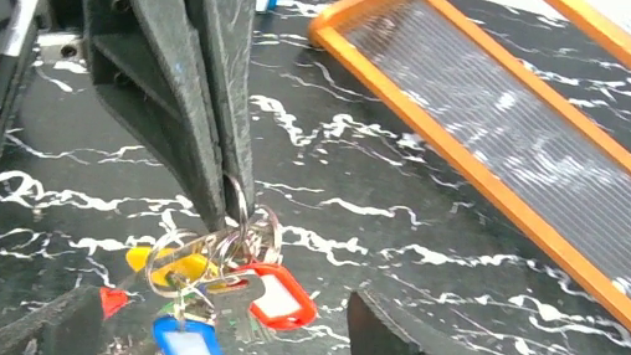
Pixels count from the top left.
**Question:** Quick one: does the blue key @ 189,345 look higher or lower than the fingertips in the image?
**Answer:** In the image, the blue key @ 189,345 appears lower than the fingertips.

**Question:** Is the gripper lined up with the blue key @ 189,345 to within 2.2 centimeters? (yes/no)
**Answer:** No

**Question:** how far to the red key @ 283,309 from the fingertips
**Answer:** About 3.3 centimeters straight-line.

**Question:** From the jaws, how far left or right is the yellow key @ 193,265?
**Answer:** Maybe 1.0 centimeters left.

